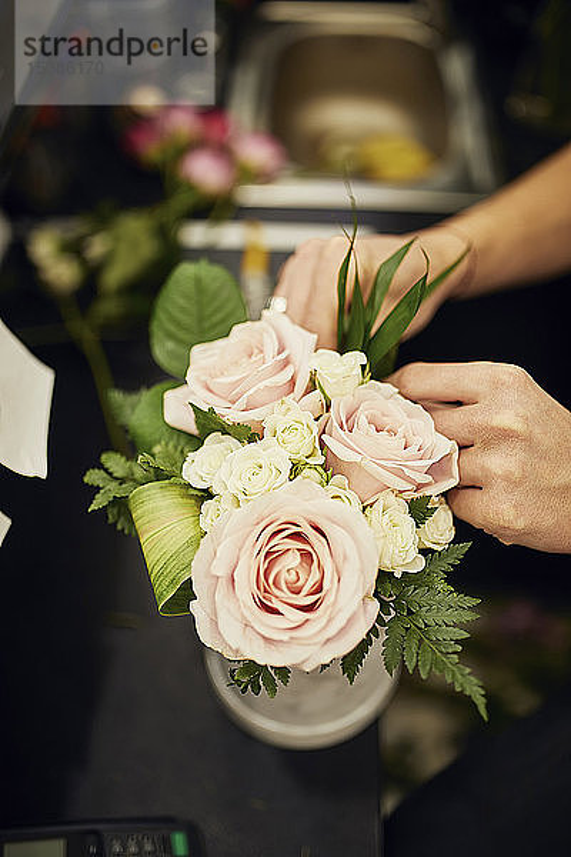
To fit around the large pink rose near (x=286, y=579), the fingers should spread 0.075m.
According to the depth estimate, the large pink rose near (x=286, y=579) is 0.423m from the camera.
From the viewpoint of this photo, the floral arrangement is 0.423m away.
